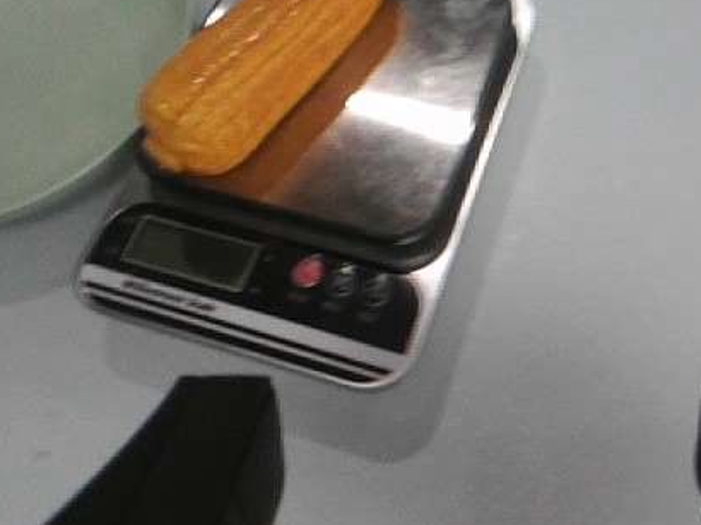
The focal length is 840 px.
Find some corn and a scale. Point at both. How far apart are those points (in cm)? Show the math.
Corn: pixel (245, 67), depth ≈ 32.2 cm
Scale: pixel (301, 259), depth ≈ 33.5 cm
Difference across the image ≈ 7.6 cm
Depth difference = 33.5 - 32.2 = 1.3 cm
Straight-line distance = √(difference across the image² + depth difference²) = √(7.6² + 1.3²) = 7.7 cm
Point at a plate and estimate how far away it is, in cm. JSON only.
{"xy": [58, 7], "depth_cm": 44.3}
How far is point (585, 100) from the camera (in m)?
0.389
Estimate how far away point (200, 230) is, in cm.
34.8
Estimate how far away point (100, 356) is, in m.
0.351
